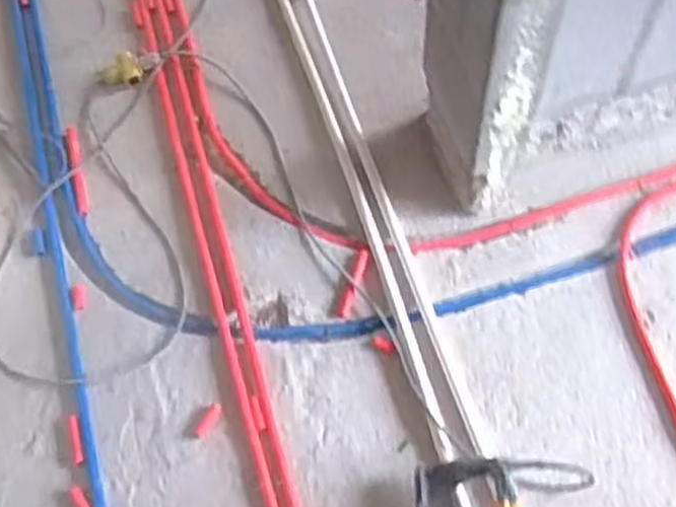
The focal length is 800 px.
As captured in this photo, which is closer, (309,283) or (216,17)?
(309,283)

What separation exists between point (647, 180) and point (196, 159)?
41.60 inches

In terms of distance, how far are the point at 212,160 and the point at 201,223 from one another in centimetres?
17.0

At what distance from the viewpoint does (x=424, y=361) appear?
1.617 meters

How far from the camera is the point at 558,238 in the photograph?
173.3cm

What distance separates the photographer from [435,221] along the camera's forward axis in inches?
71.21

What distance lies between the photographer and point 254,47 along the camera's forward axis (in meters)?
2.016

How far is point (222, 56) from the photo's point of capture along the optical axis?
2005 mm

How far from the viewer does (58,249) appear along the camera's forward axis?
1.762 meters

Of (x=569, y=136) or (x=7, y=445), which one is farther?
(x=569, y=136)

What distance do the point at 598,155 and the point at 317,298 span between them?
744 millimetres

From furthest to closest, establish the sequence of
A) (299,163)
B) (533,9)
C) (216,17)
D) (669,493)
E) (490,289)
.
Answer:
(216,17) > (299,163) > (490,289) > (669,493) > (533,9)

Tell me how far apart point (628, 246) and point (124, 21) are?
4.444 ft

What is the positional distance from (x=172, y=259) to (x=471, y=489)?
30.95 inches

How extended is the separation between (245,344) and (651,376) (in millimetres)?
825

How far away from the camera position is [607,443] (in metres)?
1.519

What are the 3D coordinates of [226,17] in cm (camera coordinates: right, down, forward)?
(-28.0, -60.1, 206.2)

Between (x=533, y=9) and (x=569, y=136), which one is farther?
(x=569, y=136)

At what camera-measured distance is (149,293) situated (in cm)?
171.1

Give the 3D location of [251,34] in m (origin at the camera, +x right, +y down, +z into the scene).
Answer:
(-0.215, -0.550, 2.032)

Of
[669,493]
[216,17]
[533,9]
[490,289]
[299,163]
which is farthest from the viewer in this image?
[216,17]

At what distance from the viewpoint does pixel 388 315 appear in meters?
1.663

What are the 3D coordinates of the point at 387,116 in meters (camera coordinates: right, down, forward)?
(0.117, -0.322, 1.865)
